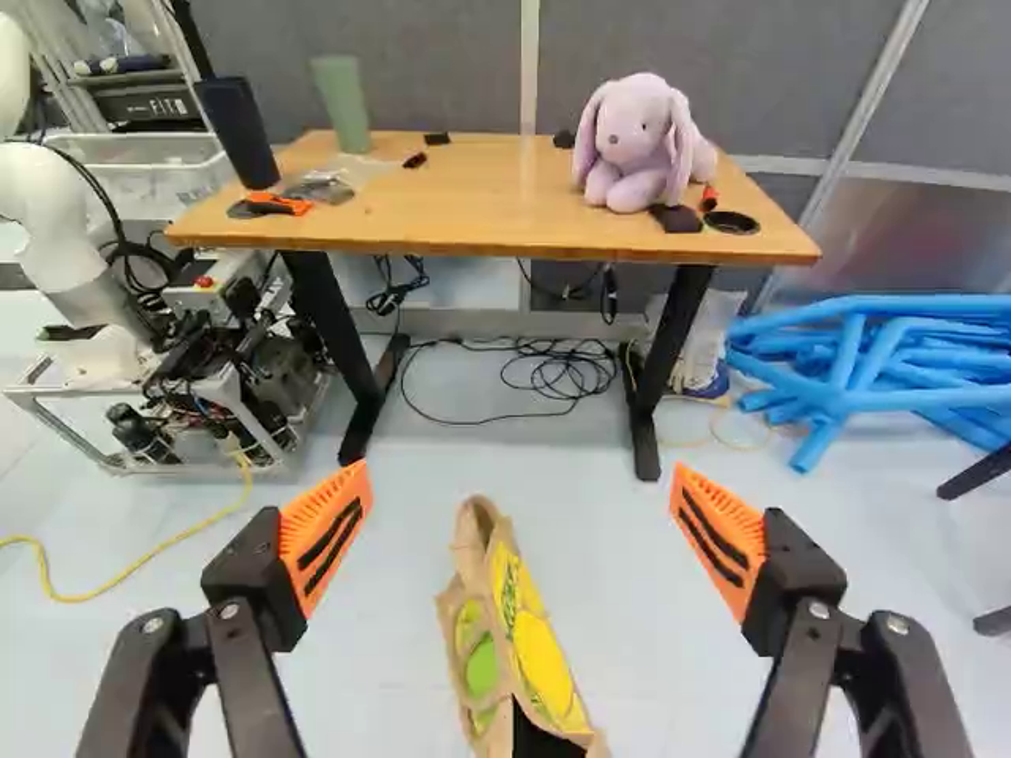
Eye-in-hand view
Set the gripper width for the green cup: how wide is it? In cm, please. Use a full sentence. Edge to edge, the green cup spans 8.2 cm.
